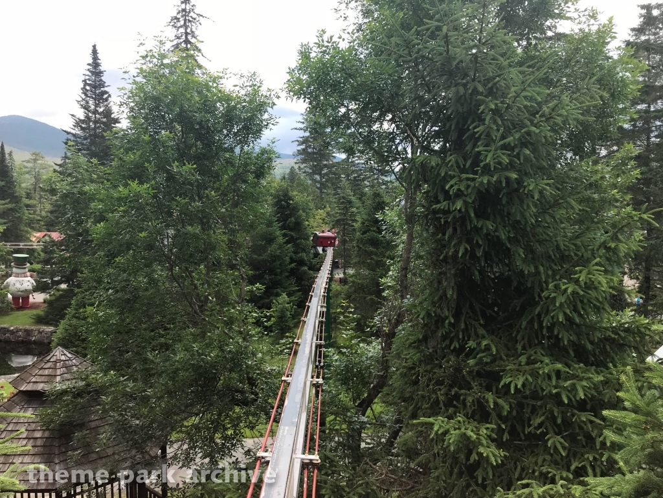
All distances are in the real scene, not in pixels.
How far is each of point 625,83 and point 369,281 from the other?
516 inches

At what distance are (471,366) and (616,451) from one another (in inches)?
52.7

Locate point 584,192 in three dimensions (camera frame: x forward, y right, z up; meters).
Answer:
(4.20, 2.89, 0.65)

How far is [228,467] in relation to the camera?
17.3 feet

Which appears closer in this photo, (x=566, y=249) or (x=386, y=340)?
(x=566, y=249)

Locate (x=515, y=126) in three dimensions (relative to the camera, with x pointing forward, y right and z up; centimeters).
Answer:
(382, 190, 127)

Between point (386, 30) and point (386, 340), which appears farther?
point (386, 340)

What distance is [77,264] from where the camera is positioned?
27.3 feet

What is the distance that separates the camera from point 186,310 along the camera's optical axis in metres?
6.58

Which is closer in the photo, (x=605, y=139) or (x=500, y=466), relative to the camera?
(x=500, y=466)

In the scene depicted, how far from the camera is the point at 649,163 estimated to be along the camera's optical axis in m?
13.4

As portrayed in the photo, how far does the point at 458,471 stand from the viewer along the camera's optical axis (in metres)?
3.73

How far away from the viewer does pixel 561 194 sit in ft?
13.2

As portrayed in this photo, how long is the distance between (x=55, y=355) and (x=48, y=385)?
2.13 ft

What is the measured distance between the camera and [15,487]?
1.79 m

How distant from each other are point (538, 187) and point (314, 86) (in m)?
3.59

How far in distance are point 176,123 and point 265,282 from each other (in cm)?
1201

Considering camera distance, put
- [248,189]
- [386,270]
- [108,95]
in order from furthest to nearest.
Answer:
1. [108,95]
2. [386,270]
3. [248,189]

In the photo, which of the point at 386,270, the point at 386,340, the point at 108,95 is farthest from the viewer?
the point at 108,95

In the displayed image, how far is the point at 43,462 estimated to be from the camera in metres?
5.85

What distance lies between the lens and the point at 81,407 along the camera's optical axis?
6355 millimetres

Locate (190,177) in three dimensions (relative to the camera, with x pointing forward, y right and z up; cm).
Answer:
(591, -226, 114)

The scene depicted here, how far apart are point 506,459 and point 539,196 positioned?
2575mm
